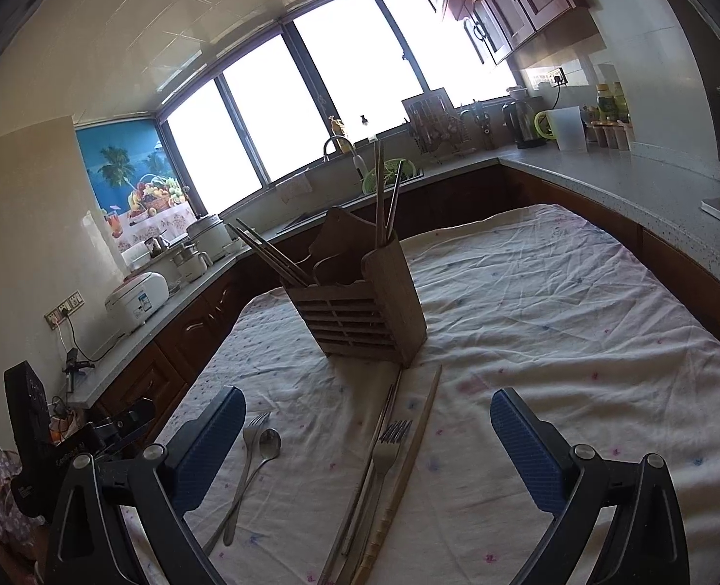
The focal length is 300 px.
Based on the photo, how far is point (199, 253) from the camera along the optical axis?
1.555m

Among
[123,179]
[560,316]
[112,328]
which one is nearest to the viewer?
[560,316]

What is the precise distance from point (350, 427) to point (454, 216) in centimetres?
118.1

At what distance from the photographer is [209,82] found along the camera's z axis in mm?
1741

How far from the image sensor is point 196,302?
4.076 ft

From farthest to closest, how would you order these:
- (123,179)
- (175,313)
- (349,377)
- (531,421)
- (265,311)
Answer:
1. (123,179)
2. (175,313)
3. (265,311)
4. (349,377)
5. (531,421)

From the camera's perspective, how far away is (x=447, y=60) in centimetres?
147.3

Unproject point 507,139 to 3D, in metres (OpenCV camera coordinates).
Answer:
(0.813, -0.862, 1.362)

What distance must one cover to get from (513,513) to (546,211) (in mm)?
553

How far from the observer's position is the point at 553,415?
194 millimetres

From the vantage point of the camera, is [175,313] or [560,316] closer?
[560,316]

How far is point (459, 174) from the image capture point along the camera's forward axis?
117.6cm

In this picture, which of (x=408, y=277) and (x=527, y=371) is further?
(x=408, y=277)

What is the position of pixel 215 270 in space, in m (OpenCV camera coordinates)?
(-0.767, -0.122, 1.463)

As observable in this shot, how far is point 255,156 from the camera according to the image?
2.012m

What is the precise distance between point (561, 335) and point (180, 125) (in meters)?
2.851

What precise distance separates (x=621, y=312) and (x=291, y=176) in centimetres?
215.6

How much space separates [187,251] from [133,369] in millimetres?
841

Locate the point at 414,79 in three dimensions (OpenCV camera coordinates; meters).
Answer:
(0.350, -1.409, 1.585)

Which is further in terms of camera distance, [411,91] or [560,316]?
[411,91]

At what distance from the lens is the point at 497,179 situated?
114.5 cm

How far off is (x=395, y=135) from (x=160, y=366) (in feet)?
5.681

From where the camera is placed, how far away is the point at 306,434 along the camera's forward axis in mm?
300
